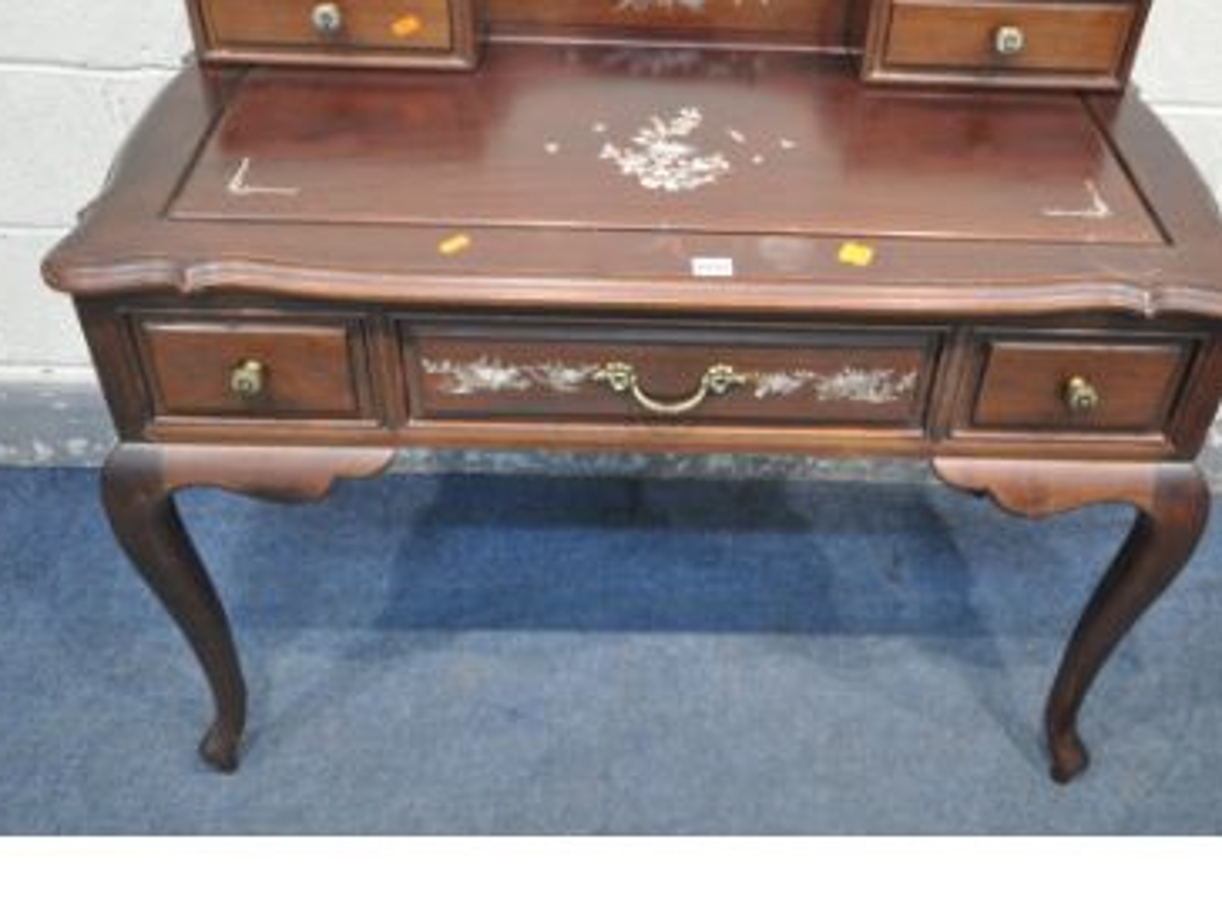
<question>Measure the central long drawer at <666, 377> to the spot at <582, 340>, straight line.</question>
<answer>0.1 m</answer>
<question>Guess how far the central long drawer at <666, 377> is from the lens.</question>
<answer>1.6 m</answer>
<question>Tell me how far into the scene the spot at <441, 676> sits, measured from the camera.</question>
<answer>2.1 m</answer>
